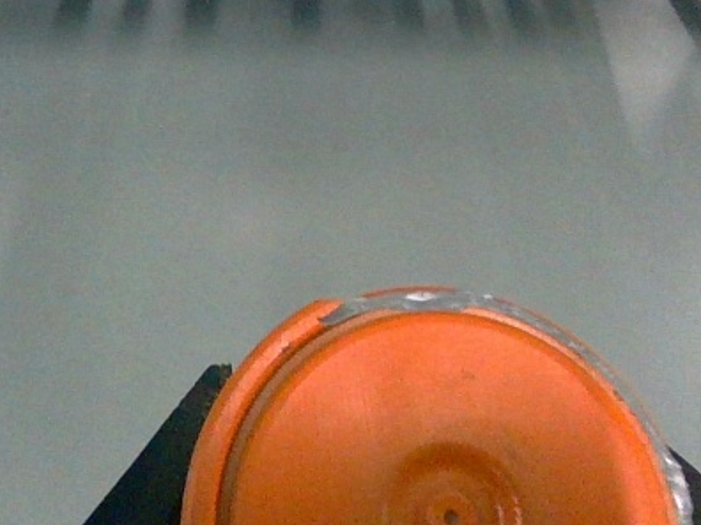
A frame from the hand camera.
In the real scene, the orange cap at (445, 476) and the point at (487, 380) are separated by 0.9 cm, point to point.
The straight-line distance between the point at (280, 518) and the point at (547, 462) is 2.5 cm.
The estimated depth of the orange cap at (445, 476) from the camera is 6.4 cm.
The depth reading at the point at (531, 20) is 116.8 cm.
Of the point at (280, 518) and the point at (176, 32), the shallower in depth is the point at (280, 518).
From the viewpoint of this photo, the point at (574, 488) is 6.6 cm away.
